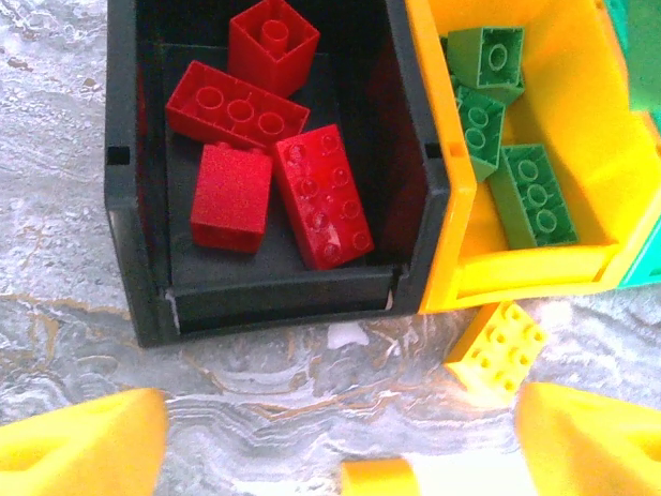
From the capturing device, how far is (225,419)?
18.9cm

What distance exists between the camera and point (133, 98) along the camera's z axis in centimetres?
14.0

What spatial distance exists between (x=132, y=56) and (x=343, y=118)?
0.125 metres

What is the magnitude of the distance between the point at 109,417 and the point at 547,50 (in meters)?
0.286

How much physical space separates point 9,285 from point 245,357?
4.26 inches

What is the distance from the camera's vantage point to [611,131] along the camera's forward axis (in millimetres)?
215

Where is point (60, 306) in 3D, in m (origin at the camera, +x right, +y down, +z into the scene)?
(-0.120, 0.026, 0.186)

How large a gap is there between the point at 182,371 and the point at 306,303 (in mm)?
67

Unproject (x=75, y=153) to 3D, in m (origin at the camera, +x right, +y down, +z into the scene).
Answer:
(-0.127, -0.047, 0.208)

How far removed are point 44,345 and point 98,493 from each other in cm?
14.0

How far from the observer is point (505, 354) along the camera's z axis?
0.211m

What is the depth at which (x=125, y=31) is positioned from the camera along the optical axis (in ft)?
0.484

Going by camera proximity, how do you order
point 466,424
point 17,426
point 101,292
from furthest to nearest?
point 466,424 > point 101,292 > point 17,426

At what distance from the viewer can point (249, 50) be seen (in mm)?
206

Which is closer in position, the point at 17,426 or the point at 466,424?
the point at 17,426

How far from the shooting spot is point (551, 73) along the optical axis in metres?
0.248

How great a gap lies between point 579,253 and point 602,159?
0.180 ft

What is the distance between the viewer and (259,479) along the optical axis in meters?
0.185

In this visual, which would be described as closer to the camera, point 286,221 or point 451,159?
point 451,159

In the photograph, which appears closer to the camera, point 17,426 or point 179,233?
point 17,426

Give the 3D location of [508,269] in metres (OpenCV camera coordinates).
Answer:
(0.085, 0.010, 0.200)

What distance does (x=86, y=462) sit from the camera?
6.6 centimetres

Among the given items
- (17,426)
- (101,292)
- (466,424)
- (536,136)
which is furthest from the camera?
(536,136)
